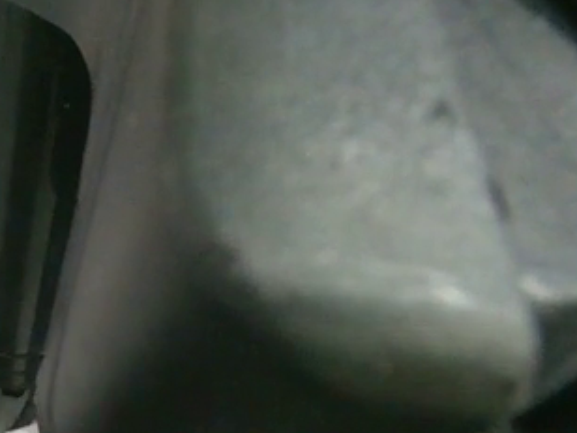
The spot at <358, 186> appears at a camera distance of 0.045 m.
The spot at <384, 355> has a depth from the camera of 0.043 m.
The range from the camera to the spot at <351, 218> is 0.044 m.
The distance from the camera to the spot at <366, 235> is 0.044 m.
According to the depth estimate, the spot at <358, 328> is 0.042 m from the camera.
